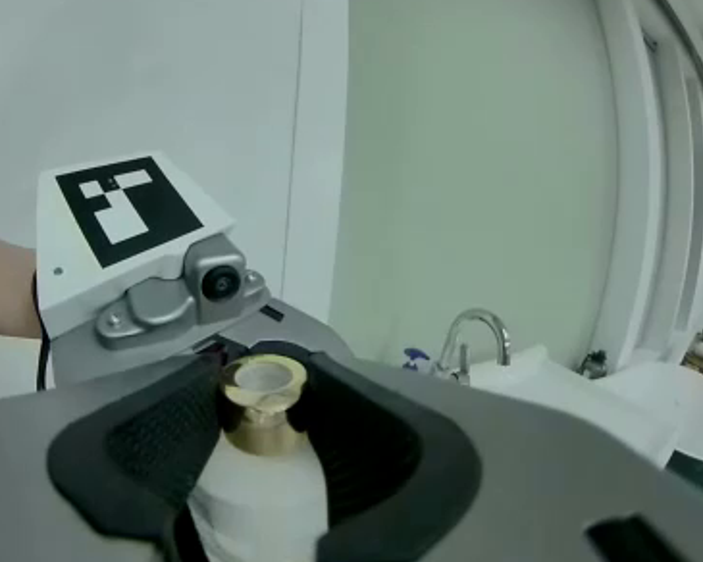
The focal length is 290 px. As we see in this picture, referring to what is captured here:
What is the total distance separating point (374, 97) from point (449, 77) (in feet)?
0.88

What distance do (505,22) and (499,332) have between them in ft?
3.35

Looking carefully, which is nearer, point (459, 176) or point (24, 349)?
point (24, 349)

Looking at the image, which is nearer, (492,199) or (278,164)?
(278,164)

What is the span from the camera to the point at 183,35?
0.32 metres

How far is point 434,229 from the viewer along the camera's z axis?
80.2 cm

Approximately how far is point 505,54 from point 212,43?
0.95 metres

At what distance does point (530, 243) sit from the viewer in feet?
3.29

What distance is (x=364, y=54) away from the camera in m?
0.60

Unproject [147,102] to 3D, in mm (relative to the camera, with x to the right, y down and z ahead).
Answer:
(-321, -285, 333)

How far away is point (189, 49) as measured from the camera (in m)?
0.33

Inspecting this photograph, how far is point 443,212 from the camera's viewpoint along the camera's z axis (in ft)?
2.63

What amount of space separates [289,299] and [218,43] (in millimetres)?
480

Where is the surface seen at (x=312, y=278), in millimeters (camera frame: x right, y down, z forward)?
(-69, -4, 534)

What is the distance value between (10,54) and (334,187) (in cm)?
68.6

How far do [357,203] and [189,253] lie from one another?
0.61 meters

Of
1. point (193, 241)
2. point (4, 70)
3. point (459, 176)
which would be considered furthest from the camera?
point (459, 176)

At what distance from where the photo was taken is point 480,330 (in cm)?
97.2

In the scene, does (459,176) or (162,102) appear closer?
(162,102)

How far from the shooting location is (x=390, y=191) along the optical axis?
71.6 centimetres

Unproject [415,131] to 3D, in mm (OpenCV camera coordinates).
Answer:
(181, -373, 707)

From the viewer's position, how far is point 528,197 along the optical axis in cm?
95.0

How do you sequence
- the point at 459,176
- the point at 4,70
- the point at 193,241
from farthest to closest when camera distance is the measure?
the point at 459,176 → the point at 4,70 → the point at 193,241
